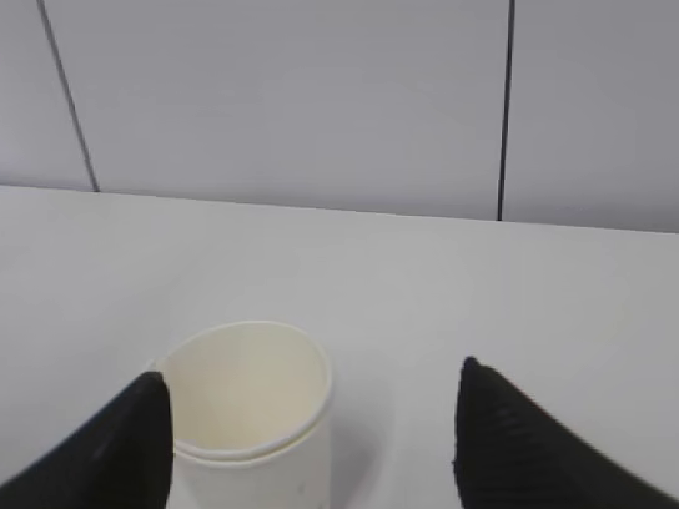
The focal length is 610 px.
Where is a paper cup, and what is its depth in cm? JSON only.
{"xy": [250, 383], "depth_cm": 26.5}
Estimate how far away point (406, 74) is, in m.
0.47
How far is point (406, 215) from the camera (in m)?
0.54
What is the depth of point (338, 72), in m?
0.49
